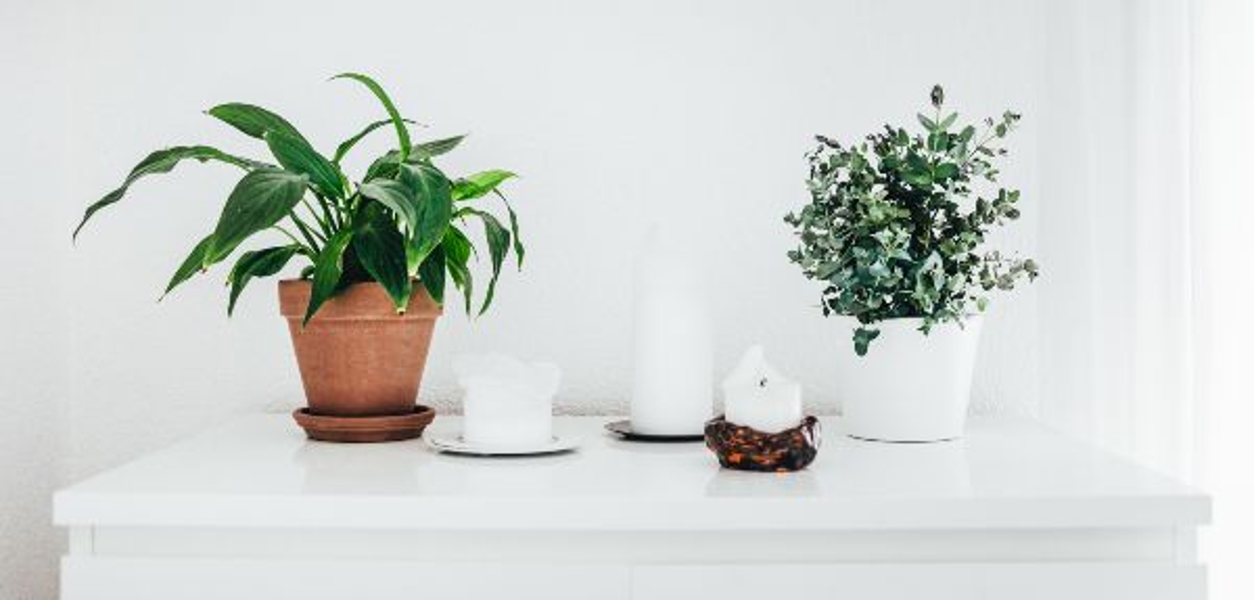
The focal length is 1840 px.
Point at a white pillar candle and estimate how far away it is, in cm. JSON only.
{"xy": [671, 341], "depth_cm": 156.6}
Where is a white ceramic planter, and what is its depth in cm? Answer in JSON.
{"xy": [912, 381], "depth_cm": 155.5}
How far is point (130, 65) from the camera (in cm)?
177.3
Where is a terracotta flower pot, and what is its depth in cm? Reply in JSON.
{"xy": [360, 350], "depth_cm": 156.4}
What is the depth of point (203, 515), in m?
1.332
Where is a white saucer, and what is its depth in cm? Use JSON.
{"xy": [500, 450], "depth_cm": 149.0}
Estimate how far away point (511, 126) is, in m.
1.777
